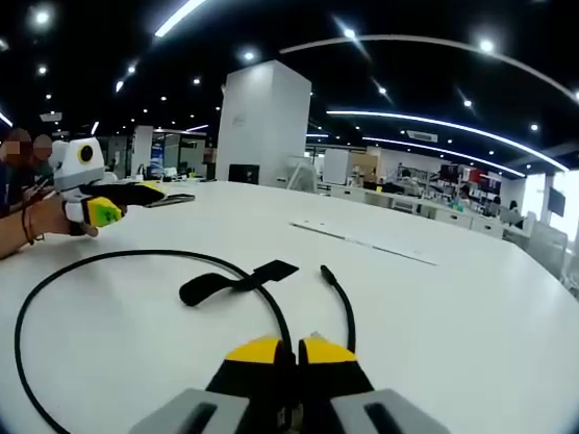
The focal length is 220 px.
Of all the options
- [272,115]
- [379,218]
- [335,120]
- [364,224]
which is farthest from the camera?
[335,120]

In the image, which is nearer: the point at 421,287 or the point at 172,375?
the point at 172,375

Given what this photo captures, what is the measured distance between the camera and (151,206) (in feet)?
1.602

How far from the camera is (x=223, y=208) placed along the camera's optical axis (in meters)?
0.528

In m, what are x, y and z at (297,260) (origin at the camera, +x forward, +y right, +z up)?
(0.271, 0.010, -0.055)

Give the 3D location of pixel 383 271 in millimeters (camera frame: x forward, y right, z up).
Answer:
(263, 124, -69)

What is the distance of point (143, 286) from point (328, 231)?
0.327 meters

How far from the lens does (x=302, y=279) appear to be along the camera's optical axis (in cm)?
22.4

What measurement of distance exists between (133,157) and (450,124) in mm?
8196

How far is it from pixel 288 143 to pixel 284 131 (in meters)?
0.188

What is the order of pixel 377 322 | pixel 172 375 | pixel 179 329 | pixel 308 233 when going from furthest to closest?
pixel 308 233 → pixel 377 322 → pixel 179 329 → pixel 172 375

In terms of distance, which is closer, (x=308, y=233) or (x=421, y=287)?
(x=421, y=287)

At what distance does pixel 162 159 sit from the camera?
5.301 metres

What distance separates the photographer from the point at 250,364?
0.250 feet

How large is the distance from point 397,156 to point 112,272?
6.211 m

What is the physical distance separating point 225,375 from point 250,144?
290.1 centimetres

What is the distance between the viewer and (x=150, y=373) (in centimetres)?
8.3

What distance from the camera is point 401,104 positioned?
370.1 centimetres

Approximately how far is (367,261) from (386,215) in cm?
46.3

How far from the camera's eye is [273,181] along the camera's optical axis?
2.915 metres

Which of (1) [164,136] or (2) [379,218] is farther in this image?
(1) [164,136]

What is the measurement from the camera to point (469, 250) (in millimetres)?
397

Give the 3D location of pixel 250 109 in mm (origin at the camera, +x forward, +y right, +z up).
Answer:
(2683, -519, 1457)
